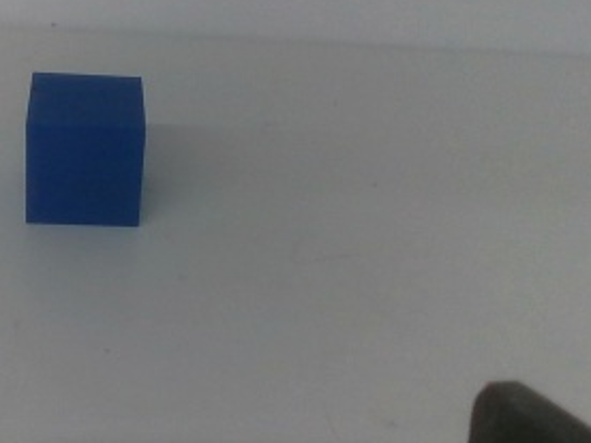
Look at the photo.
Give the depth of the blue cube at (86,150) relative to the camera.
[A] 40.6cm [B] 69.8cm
[A]
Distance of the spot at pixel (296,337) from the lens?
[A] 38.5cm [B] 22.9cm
[A]
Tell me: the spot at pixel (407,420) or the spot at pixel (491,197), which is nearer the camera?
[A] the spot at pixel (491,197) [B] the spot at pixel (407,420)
[B]
